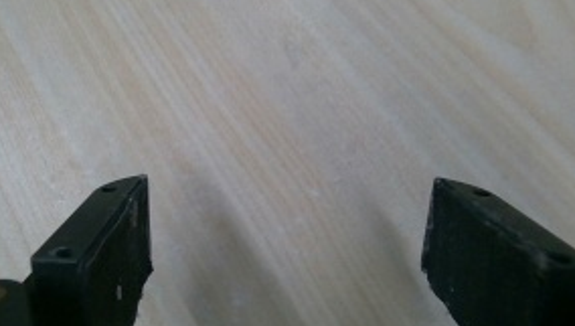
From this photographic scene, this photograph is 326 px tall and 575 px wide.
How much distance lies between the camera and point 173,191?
0.406 ft

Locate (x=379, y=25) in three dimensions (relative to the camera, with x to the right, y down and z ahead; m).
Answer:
(0.027, -0.042, 0.138)

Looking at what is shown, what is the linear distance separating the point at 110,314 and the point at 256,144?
68mm

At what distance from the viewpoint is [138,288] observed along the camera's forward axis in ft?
0.275

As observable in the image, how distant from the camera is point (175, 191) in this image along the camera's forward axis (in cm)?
12.4

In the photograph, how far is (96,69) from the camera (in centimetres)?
13.3

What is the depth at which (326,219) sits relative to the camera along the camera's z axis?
0.122 meters

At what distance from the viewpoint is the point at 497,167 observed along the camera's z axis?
0.415ft

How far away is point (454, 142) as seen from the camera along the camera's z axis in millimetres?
128

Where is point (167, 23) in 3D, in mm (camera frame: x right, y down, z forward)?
(-38, -44, 137)

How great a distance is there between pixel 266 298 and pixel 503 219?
0.063m

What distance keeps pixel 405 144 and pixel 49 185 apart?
10.4cm

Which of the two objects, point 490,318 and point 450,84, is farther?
point 450,84

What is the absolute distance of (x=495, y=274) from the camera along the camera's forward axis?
3.00 inches

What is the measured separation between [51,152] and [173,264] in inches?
1.99

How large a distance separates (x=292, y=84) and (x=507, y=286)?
0.081m

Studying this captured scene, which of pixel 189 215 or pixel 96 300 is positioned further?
pixel 189 215

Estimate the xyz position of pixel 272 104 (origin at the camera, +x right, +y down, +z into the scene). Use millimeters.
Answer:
(-5, -17, 131)

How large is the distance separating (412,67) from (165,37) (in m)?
0.076

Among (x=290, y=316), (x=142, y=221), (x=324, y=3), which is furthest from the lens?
(x=324, y=3)

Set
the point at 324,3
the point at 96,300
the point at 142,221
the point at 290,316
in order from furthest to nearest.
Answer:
the point at 324,3
the point at 290,316
the point at 142,221
the point at 96,300

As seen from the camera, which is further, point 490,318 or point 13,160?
point 13,160

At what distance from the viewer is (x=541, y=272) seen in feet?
0.218
